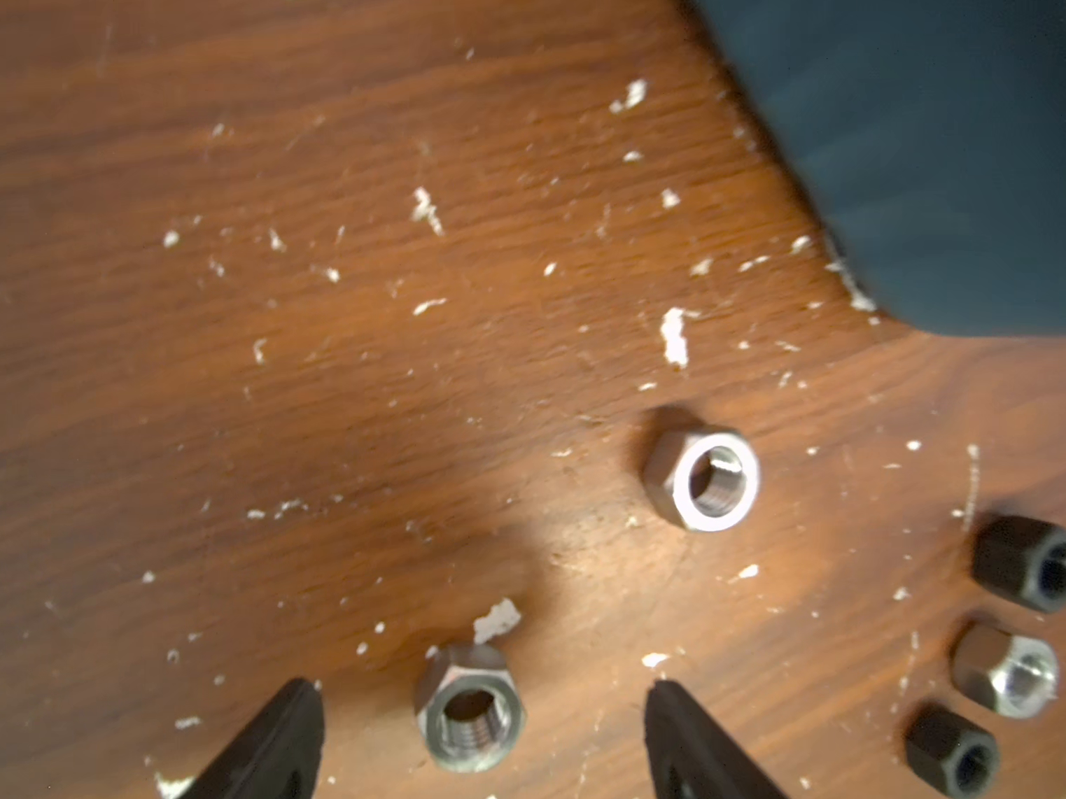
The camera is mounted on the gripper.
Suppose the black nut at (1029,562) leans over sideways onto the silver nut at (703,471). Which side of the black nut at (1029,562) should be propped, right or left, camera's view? left
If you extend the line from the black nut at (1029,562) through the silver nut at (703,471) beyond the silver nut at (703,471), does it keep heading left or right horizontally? left
